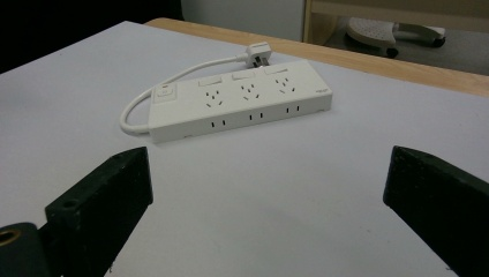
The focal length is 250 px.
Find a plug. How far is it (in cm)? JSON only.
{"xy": [258, 50], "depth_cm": 36.1}
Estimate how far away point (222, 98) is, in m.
0.295
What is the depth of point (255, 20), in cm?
156.5
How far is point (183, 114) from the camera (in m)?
0.280
